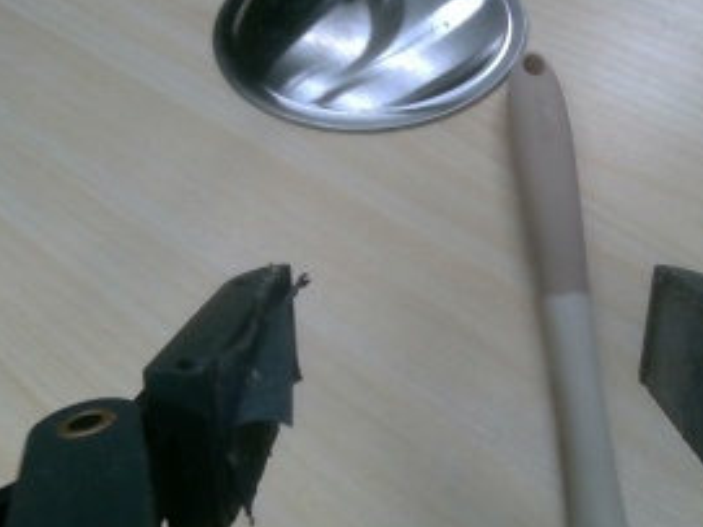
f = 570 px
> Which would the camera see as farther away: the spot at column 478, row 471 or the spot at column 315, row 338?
The more distant is the spot at column 315, row 338.
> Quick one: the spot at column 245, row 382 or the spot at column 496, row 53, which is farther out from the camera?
The spot at column 496, row 53, I'd say.
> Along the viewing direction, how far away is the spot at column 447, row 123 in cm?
Close to 23.4 centimetres.
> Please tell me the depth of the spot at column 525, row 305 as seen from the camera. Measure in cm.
Roughly 18.8 centimetres from the viewpoint.
